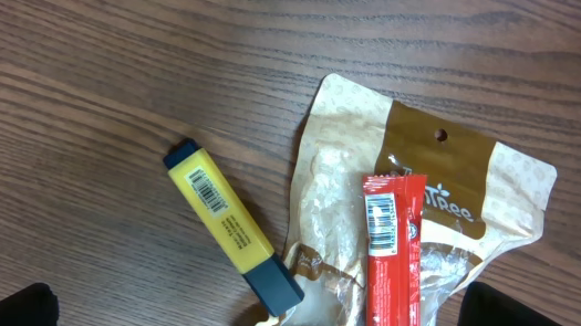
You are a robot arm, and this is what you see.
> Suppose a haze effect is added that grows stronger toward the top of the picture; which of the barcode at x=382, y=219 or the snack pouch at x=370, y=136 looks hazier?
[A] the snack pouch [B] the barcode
A
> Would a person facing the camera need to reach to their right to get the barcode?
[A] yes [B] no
B
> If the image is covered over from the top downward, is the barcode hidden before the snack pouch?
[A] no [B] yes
A
